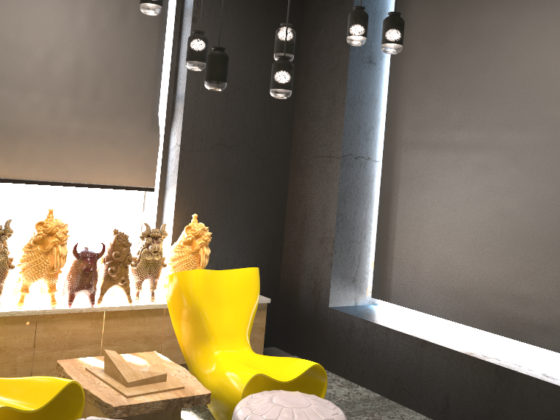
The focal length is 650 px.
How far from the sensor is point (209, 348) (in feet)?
13.6

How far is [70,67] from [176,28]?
0.97 m

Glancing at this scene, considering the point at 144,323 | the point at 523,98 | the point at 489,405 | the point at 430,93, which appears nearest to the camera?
the point at 489,405

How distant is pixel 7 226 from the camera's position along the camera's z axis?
4048mm

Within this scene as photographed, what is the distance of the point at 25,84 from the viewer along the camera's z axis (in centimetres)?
463

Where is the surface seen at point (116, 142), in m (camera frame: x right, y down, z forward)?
(-1.29, -0.54, 5.07)

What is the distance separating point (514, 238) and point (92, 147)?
10.3 feet

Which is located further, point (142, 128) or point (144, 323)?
point (142, 128)

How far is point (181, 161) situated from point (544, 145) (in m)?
2.69

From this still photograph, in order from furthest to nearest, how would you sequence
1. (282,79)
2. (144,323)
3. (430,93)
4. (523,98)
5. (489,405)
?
(430,93) → (144,323) → (523,98) → (489,405) → (282,79)

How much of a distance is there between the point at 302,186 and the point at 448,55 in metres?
1.65

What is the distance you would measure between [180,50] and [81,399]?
2949 millimetres

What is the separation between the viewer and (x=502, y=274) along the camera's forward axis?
454 centimetres

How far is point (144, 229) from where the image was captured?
5.52m

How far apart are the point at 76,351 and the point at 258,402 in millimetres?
1619

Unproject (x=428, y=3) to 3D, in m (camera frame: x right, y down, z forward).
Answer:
(1.20, -1.66, 5.11)

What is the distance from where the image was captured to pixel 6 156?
4.61 m

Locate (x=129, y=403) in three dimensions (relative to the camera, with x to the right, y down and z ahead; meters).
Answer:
(-0.77, 0.98, 3.40)

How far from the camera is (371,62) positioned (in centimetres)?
537

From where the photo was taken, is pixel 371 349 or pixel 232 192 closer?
pixel 371 349

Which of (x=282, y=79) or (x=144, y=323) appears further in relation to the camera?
(x=144, y=323)

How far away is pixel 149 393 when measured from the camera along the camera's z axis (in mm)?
3547

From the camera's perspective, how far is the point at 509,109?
4.50 meters
